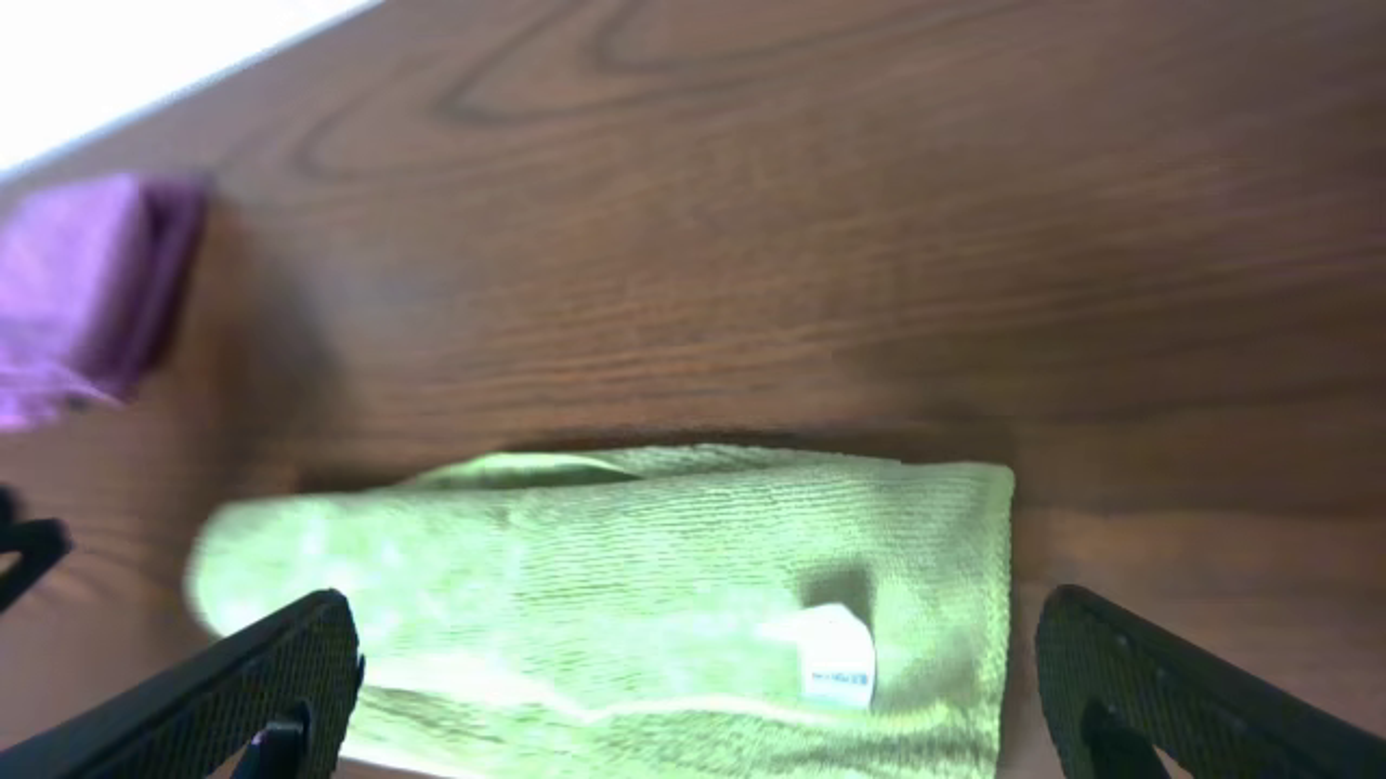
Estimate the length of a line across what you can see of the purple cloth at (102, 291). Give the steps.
Physical span ≈ 13.5 cm
Edge pixels: (102, 180), (102, 401)
Span in pixels = 401 − 180 = 221 px
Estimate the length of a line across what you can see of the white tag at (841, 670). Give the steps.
Physical span ≈ 2.8 cm
Edge pixels: (801, 612), (868, 709)
Span in pixels = √((868 − 801)² + (709 − 612)²) = 118 px
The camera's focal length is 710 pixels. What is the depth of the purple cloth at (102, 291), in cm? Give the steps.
Distance from the camera = focal length × physical span ÷ span in pixels = 710 × 13.5 ÷ 221 = 43.4 cm
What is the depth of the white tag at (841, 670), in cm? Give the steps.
Distance from the camera = focal length × physical span ÷ span in pixels = 710 × 2.8 ÷ 118 = 16.8 cm
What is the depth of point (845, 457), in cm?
19.8
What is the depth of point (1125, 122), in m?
0.215
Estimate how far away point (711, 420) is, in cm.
24.5
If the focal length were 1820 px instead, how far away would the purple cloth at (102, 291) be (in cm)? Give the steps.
Distance from the camera = focal length × physical span ÷ span in pixels = 1820 × 13.5 ÷ 221 = 111.2 cm
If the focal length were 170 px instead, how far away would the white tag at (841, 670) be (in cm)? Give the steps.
Distance from the camera = focal length × physical span ÷ span in pixels = 170 × 2.8 ÷ 118 = 4.0 cm
